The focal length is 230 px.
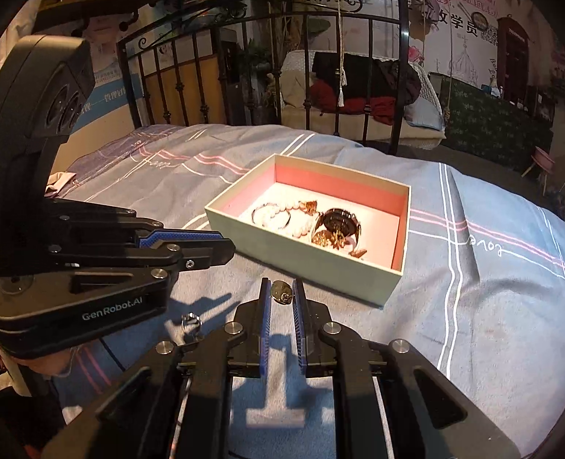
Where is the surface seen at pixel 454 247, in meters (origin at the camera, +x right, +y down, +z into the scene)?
(0.218, 0.023, 0.223)

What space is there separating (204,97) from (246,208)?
0.79 meters

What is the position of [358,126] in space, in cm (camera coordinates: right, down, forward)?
(43.5, -58.2, 113.9)

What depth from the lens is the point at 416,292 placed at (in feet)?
0.60

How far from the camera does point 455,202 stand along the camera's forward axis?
0.930 ft

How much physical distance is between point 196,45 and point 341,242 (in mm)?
939

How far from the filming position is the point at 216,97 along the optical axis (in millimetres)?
801

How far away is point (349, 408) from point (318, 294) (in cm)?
15.4

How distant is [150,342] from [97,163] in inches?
25.99

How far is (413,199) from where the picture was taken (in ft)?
0.98

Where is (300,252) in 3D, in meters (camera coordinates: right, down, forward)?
(0.015, 0.019, 0.190)

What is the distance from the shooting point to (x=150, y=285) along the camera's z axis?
71mm

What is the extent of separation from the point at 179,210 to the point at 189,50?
85.3 centimetres

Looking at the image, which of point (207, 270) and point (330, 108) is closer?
point (207, 270)

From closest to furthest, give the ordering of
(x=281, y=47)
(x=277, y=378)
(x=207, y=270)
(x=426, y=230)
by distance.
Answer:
(x=277, y=378) → (x=207, y=270) → (x=426, y=230) → (x=281, y=47)

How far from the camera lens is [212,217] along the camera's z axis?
225 millimetres

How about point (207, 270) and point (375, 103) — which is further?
point (375, 103)

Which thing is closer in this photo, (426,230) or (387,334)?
(387,334)

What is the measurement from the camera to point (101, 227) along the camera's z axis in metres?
0.10

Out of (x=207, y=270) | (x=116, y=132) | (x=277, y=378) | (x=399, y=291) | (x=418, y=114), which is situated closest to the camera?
(x=277, y=378)

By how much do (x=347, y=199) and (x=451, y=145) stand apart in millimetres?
2257

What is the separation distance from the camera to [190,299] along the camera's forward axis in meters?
0.19

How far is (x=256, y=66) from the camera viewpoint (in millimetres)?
1751
